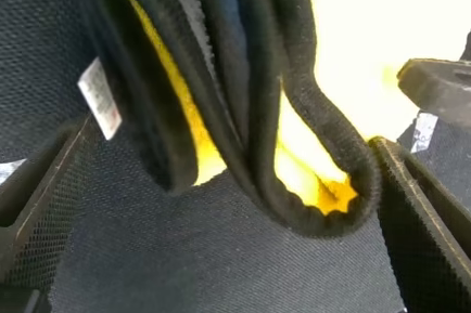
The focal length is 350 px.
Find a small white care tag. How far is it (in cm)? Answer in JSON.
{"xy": [92, 83], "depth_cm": 11.3}
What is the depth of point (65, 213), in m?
0.10
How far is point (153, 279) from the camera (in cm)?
16.0
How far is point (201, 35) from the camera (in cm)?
9.6
